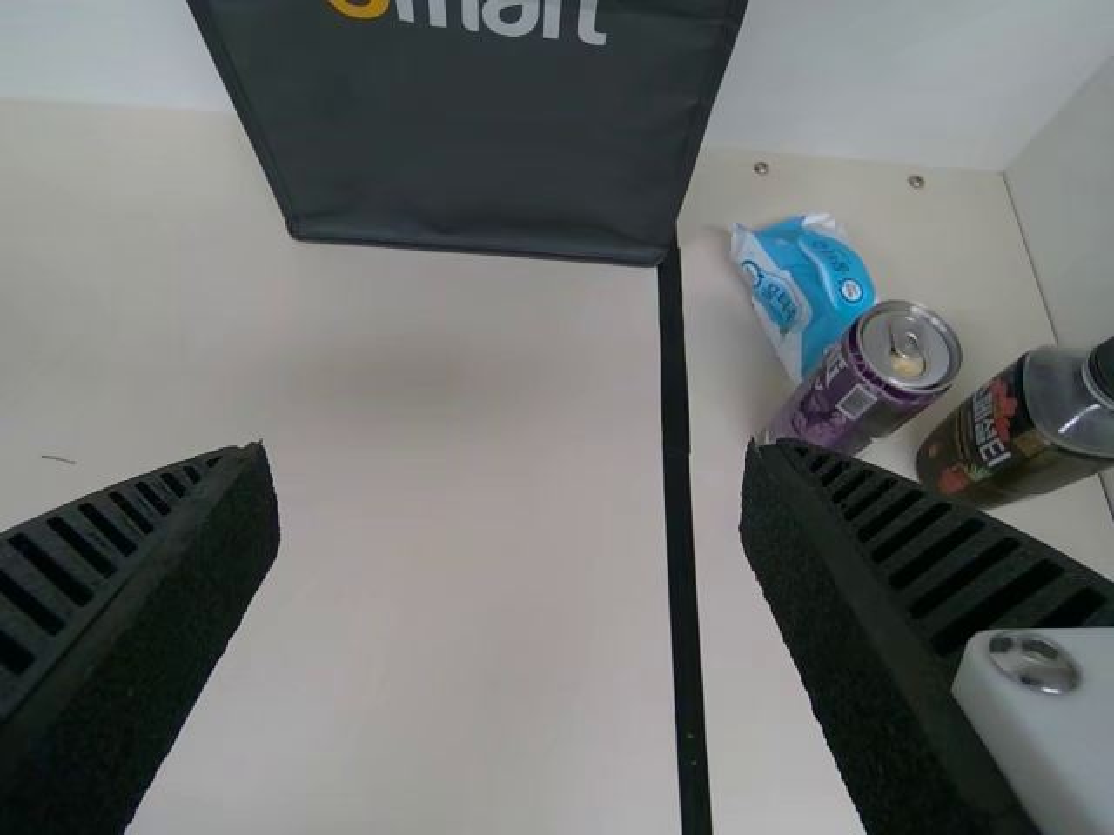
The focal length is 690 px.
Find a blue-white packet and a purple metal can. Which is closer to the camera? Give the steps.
Blue-white packet: at (810, 282), depth ≈ 47.2 cm
Purple metal can: at (895, 360), depth ≈ 34.0 cm
Compare the depths: 34.0 < 47.2
Closer to the camera: purple metal can
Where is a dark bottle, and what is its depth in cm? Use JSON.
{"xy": [1031, 434], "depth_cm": 37.2}
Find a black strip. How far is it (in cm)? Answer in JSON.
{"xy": [671, 305], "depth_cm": 52.0}
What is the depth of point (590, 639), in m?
0.413
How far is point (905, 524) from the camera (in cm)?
8.5
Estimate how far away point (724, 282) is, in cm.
53.3
